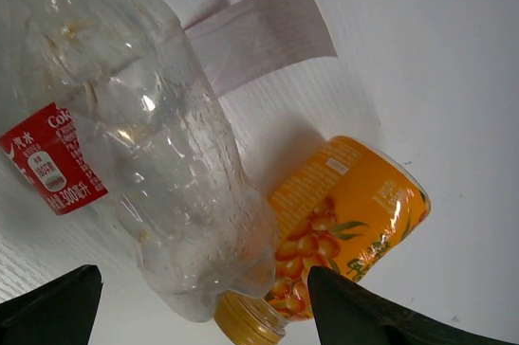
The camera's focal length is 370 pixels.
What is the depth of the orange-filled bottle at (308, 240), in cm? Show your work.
True span ≈ 11.6 cm
Edge pixels: (218, 324), (394, 162)
Span in the image = √((394 − 218)² + (324 − 162)²) = 239 px
Depth = focal length × true span ÷ span in the image = 370 × 11.6 ÷ 239 = 18.0 cm
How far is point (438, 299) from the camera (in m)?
0.333
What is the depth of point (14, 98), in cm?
13.8
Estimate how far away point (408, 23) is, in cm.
20.0
